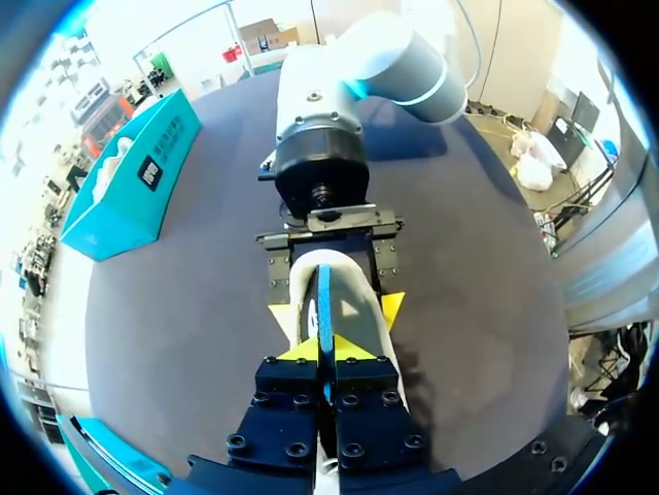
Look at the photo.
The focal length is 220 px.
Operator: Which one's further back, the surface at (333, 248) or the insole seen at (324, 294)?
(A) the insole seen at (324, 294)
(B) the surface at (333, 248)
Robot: (B) the surface at (333, 248)
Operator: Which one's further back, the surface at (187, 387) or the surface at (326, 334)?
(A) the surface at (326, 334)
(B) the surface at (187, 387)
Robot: (B) the surface at (187, 387)
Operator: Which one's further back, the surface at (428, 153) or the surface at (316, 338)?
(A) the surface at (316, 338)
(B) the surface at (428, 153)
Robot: (B) the surface at (428, 153)
